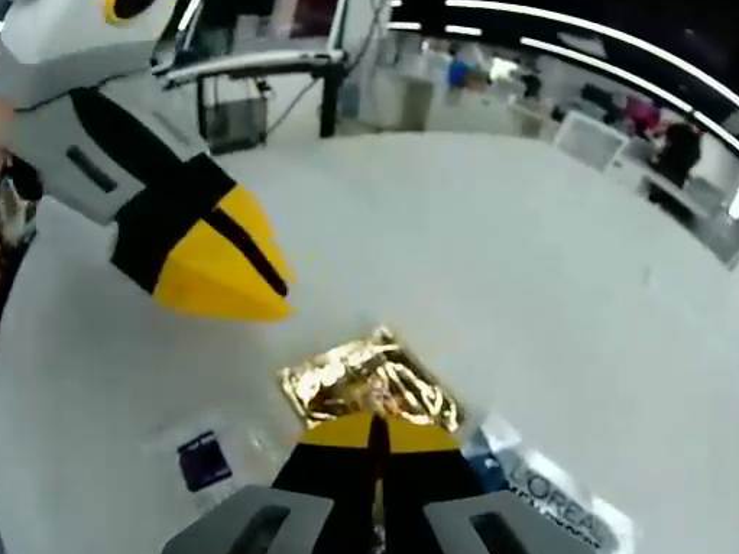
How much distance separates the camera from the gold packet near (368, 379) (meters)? 0.138
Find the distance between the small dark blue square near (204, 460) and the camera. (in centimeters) 9.5
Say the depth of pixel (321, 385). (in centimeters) 13.3
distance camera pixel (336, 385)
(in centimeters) 13.4
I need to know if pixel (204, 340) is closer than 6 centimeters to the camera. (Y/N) N.
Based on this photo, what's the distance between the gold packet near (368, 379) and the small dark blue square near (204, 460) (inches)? 3.3
